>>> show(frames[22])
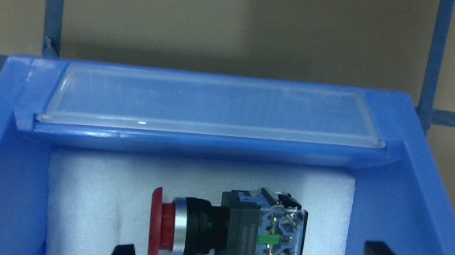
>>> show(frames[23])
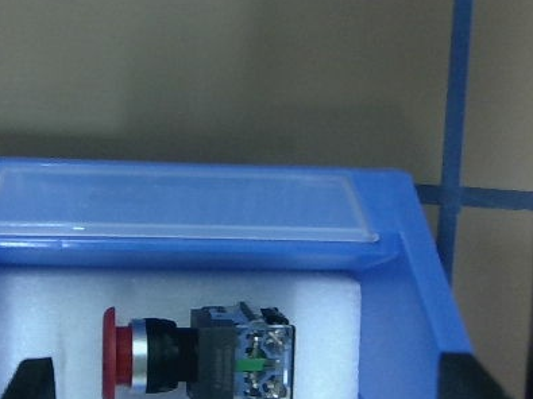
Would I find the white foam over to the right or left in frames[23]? left
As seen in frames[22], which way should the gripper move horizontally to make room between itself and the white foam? right
